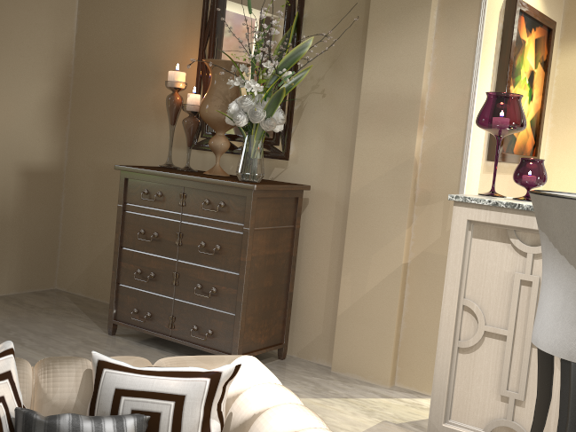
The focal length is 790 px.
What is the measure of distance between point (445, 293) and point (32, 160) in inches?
102

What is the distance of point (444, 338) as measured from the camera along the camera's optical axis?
2796 mm

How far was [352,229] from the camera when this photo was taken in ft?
11.3

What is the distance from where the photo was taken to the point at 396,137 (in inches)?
130

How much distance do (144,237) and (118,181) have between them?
2.65 feet

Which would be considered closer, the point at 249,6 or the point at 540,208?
the point at 540,208

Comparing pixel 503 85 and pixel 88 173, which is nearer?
pixel 503 85

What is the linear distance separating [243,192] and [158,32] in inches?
51.8

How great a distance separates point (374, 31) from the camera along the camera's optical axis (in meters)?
3.35

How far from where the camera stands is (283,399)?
1415mm

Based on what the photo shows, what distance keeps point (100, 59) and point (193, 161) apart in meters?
0.90

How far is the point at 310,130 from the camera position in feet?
11.8

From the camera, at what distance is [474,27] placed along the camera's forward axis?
10.4 ft

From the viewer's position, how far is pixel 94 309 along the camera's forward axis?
4216 millimetres

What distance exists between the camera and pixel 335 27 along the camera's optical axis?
3.52 metres

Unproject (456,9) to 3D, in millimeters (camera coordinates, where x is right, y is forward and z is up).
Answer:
(688, 3203, 844)

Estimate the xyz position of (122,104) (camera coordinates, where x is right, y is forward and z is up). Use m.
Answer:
(-0.90, 4.27, 0.61)

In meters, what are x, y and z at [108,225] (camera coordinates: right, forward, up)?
(-1.00, 4.36, -0.05)

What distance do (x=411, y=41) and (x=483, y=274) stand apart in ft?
3.51

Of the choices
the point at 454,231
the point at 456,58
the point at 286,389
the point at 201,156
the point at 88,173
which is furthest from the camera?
the point at 88,173

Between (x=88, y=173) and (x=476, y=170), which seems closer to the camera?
(x=476, y=170)

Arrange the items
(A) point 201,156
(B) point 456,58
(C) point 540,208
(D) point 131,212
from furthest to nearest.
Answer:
(A) point 201,156 > (D) point 131,212 > (B) point 456,58 > (C) point 540,208

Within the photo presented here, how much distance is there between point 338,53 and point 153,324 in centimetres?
148
